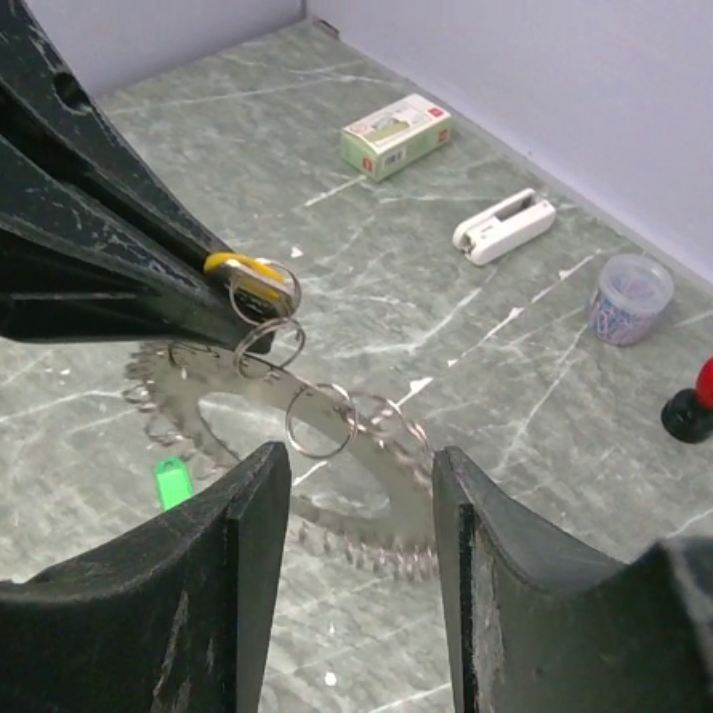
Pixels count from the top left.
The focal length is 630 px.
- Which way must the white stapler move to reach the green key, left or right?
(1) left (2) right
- (1) left
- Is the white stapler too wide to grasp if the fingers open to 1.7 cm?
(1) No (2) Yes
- (2) Yes
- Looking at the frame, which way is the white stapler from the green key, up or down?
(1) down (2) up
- (2) up
